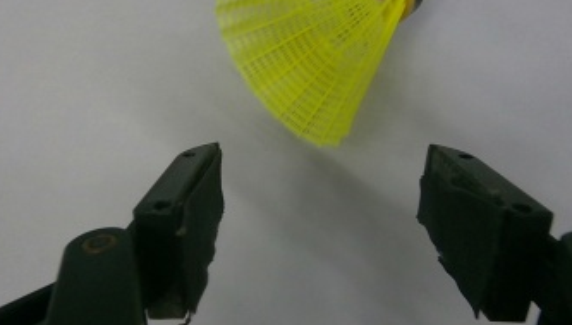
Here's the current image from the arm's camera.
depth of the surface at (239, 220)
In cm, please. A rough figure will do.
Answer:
About 15 cm from the camera.
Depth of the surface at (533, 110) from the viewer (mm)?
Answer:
It's roughly 150 mm from the lens.
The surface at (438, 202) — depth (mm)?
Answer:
About 91 mm.
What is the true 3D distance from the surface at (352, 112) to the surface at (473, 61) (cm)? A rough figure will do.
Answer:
Approximately 5 cm.
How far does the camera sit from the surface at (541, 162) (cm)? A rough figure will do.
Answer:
Maybe 15 cm.
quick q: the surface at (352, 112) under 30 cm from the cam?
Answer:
yes
